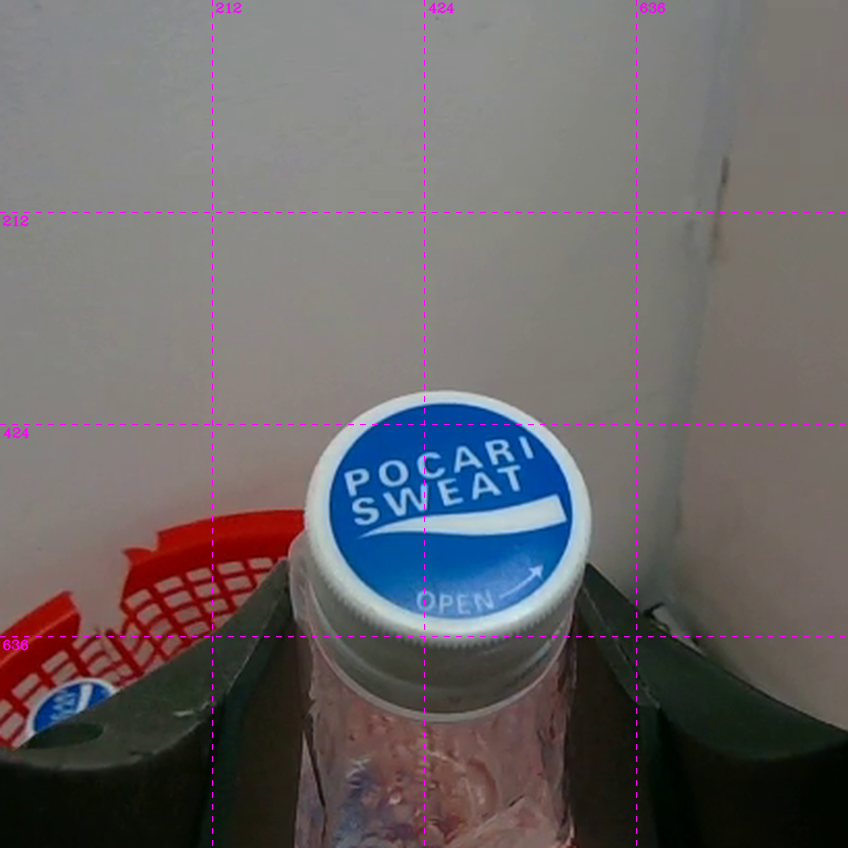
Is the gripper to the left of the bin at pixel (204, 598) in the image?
nope

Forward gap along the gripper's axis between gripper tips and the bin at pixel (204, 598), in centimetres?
8.1 centimetres

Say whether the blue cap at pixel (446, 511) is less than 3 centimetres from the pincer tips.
nope

